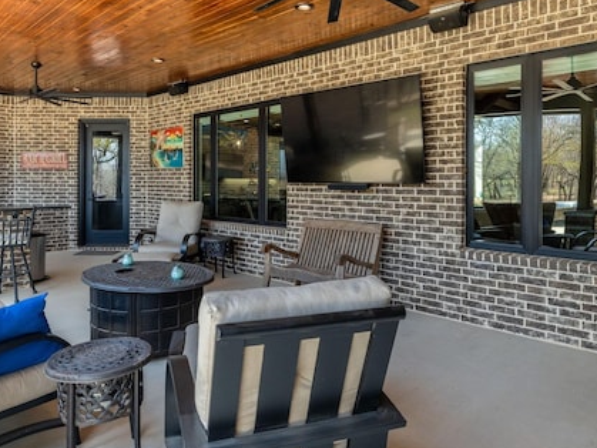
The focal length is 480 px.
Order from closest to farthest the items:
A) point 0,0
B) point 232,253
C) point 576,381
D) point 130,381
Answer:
1. point 130,381
2. point 576,381
3. point 0,0
4. point 232,253

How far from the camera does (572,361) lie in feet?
11.9

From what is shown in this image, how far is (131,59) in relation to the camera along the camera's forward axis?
19.8 feet

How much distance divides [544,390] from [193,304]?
8.07ft

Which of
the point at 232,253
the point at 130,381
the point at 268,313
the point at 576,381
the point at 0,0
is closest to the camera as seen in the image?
the point at 268,313

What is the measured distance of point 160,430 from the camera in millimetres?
2548

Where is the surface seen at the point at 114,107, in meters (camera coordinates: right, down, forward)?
(-3.28, -2.08, 8.30)

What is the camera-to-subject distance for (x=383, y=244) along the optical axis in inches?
197

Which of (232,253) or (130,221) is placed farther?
(130,221)

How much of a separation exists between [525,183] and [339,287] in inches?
121

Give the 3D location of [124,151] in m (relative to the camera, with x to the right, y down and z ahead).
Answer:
(-3.20, -1.33, 8.62)

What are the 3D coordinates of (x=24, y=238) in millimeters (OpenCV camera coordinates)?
(-2958, 157, 5100)

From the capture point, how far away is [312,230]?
533 centimetres

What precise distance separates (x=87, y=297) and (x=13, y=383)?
3.04 m

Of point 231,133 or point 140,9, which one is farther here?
point 231,133

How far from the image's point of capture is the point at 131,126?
27.2 feet

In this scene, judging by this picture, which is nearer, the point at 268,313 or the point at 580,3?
the point at 268,313

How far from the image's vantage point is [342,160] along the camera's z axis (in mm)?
5265

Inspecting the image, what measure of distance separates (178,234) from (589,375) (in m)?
4.94

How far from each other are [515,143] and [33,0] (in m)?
4.39

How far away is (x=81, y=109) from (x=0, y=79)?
1427 millimetres

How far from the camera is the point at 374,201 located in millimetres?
5101

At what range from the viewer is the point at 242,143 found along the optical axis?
22.1 feet
